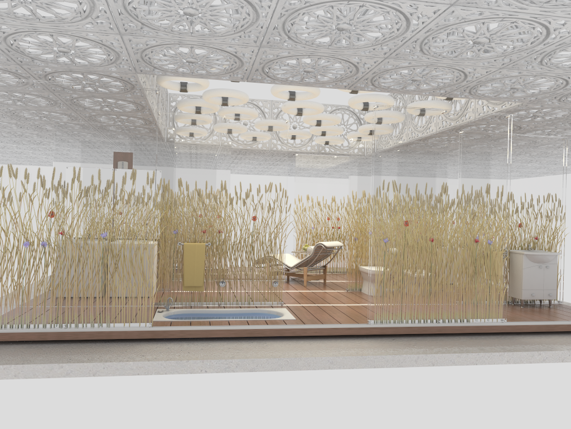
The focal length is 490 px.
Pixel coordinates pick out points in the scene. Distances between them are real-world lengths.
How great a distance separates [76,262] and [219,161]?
92.7 inches

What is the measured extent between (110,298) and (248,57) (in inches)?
115

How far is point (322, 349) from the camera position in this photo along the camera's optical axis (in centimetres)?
535

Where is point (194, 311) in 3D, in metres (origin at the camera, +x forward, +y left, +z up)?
(6.46, 1.19, -1.27)

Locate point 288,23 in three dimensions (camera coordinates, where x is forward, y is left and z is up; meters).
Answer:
(3.93, -0.02, 1.51)

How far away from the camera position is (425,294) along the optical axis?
19.6ft

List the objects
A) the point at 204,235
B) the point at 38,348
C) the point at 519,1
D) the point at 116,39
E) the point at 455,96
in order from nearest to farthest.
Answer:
the point at 519,1, the point at 116,39, the point at 38,348, the point at 455,96, the point at 204,235

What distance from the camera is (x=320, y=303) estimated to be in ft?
23.6

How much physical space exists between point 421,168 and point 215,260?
9.73 ft

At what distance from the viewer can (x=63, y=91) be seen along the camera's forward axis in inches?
206

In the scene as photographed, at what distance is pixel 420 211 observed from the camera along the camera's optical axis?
596cm

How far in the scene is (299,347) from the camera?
5.38m

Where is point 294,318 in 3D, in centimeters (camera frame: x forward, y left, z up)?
(609, -11, -127)

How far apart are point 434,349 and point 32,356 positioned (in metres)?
4.14

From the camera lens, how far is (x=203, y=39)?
14.3ft

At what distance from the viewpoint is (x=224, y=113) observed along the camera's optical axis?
339 inches

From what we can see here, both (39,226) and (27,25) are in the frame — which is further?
(39,226)

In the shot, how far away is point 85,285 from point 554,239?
6.79 metres

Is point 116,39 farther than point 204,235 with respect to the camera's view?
No

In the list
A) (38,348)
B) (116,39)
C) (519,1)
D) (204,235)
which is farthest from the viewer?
(204,235)

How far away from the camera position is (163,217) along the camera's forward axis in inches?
261

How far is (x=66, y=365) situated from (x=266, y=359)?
1.88 metres

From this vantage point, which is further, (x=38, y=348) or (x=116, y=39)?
(x=38, y=348)
